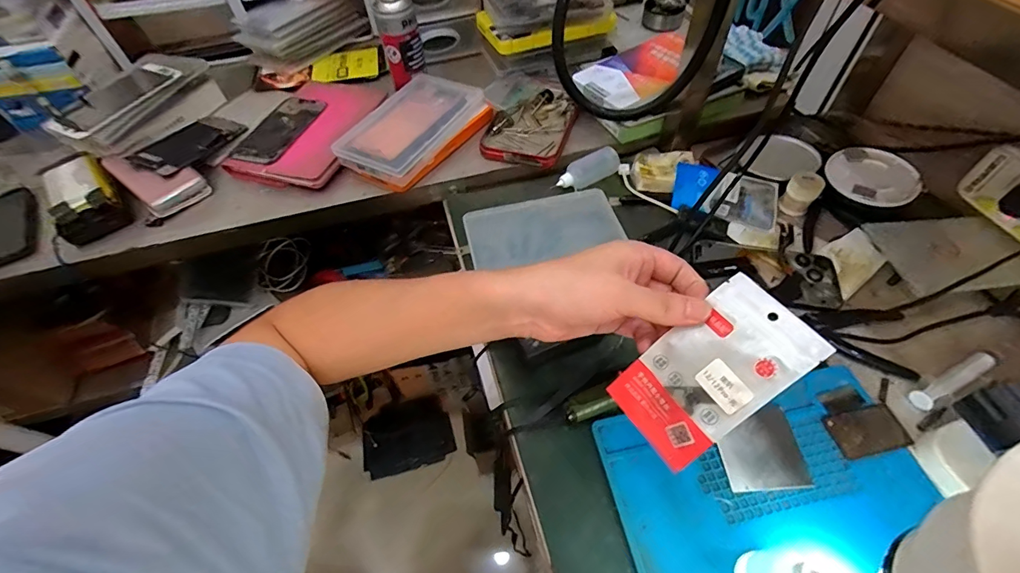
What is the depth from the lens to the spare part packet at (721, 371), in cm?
27.9
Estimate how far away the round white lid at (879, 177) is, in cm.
52.1
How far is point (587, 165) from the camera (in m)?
0.55
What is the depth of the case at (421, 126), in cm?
57.5
